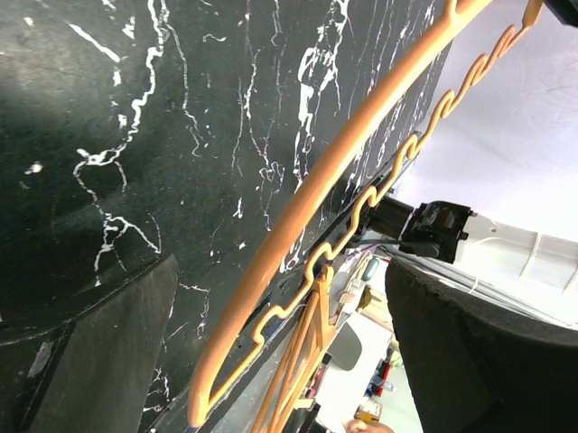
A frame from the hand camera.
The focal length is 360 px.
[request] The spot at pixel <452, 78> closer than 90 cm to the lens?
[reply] yes
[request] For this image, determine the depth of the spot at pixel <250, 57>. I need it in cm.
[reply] 16.8 cm
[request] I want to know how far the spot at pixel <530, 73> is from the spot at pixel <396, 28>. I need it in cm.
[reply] 44.3 cm
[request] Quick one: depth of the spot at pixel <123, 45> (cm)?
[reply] 11.1 cm
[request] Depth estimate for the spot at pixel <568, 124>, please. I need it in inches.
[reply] 24.6 in
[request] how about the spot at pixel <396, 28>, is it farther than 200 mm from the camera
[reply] yes
